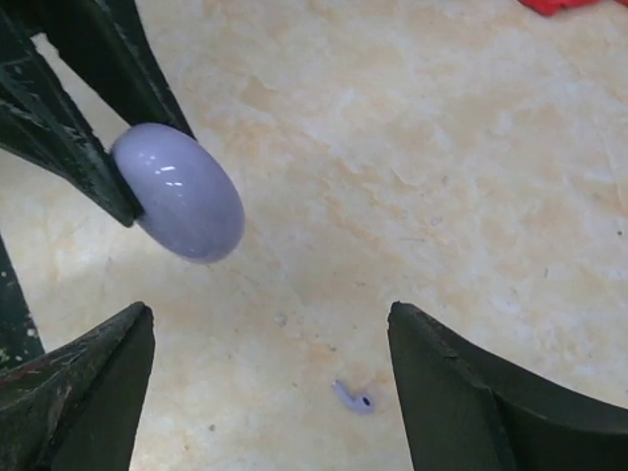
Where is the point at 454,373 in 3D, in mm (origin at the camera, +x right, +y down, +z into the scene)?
(26, 25, 96)

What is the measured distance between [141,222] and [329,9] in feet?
1.321

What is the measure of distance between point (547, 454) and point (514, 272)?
1.191ft

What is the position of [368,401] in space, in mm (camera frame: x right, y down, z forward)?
(38, 116, 364)

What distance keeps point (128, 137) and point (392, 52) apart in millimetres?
380

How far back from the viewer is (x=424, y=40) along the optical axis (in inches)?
19.08

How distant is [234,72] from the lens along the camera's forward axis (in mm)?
467

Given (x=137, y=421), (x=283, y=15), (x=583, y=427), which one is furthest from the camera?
(x=283, y=15)

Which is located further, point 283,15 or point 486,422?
point 283,15

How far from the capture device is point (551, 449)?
6.4cm

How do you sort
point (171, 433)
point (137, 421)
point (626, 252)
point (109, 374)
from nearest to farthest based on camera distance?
point (109, 374) < point (137, 421) < point (171, 433) < point (626, 252)

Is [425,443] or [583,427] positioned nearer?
[583,427]

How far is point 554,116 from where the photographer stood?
0.459 m

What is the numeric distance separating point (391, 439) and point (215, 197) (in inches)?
10.70

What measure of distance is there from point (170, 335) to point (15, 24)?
0.286 m

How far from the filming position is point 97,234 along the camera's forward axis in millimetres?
407

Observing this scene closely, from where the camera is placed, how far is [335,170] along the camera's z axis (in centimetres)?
43.3

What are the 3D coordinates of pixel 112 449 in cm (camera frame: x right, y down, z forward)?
(-4.3, 4.5, 10.7)

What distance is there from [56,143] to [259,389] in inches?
10.48

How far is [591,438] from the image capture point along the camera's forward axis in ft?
0.186

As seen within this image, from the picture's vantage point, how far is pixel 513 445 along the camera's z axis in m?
0.074

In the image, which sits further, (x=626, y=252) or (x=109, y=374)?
(x=626, y=252)

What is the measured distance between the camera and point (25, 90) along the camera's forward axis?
12.9 cm
